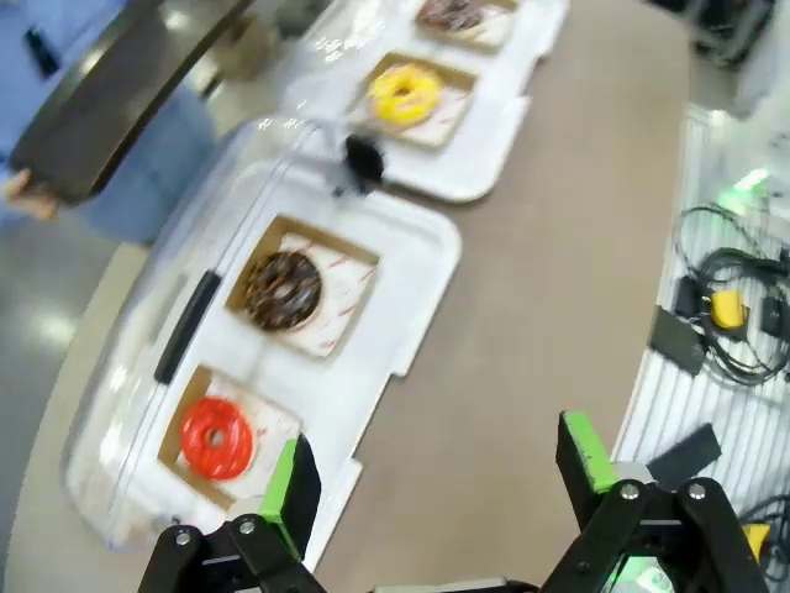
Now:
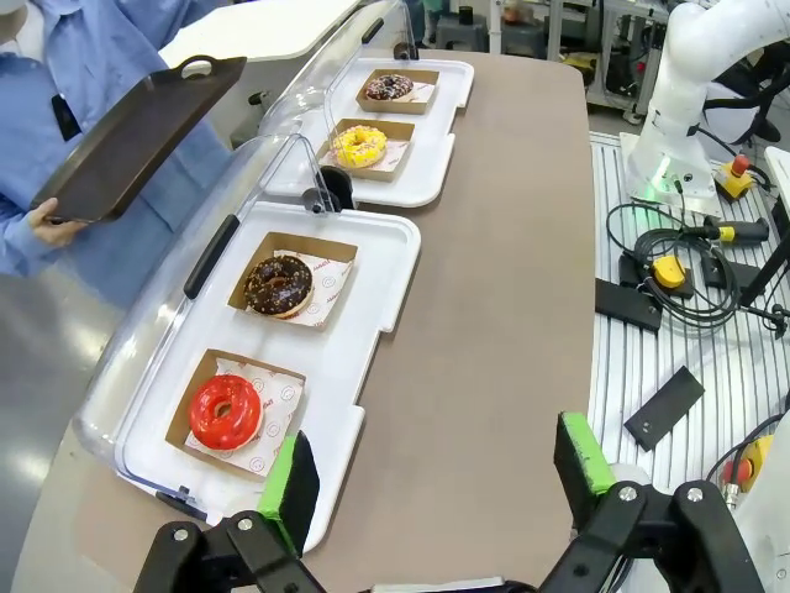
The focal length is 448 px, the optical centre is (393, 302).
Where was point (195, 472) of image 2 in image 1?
[187, 496]
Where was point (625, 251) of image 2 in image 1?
[689, 270]
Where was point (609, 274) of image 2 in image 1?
[666, 298]
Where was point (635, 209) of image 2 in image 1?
[711, 216]
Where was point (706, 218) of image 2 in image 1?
[784, 249]
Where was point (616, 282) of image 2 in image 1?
[670, 308]
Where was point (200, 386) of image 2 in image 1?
[192, 403]
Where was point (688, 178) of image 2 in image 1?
[777, 195]
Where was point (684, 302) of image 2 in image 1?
[731, 347]
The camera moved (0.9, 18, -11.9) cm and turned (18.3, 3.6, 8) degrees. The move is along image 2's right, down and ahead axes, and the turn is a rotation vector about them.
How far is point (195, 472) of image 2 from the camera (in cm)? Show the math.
Match in image 1: (187, 496)
Lens distortion: too large to triangulate
Depth by eye ≈ 45.5 cm
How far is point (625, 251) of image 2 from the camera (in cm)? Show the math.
Match in image 1: (689, 270)
Lens distortion: too large to triangulate
Depth by eye ≈ 73.6 cm
